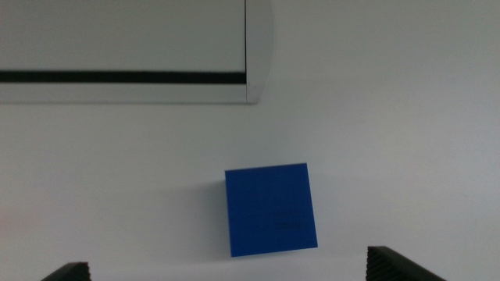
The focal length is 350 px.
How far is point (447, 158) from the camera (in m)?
0.249
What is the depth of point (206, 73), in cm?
26.2
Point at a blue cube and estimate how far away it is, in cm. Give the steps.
Location: (269, 202)
Edges: (264, 167), (274, 251)
Apparent span = sqrt((274 - 264)**2 + (251 - 167)**2) = 85 px
True span ~ 4.6 cm
Distance from the camera = focal length * true span / apparent span = 350 * 4.6 / 85 = 18.9 cm
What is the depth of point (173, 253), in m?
0.246
